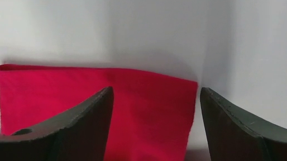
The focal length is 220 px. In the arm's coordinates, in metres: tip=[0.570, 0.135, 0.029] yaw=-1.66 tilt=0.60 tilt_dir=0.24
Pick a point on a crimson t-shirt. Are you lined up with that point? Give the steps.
Crimson t-shirt: pixel (144, 115)
Spot straight below the gripper: (158, 86)
Gap right in the picture ≈ -0.010 m
Gap up in the picture ≈ -0.023 m
Picture right, in the arm's axes = (cos(yaw), sin(yaw)) = (cos(-1.66), sin(-1.66)) = (-0.089, -0.996)
Picture up, in the arm's axes = (-sin(yaw), cos(yaw)) = (0.996, -0.089)
Move = gap right × picture right + gap up × picture up = -0.010 × (-0.089, -0.996) + (-0.023) × (0.996, -0.089) = (-0.022, 0.012) m
New position = tip + move = (0.570, 0.135) + (-0.022, 0.012) = (0.548, 0.147) m
Distance to move = √((-0.022)² + 0.012²) = 0.025 m
Lined up (within 0.02 m)? 0.025 ≥ 0.02, so no
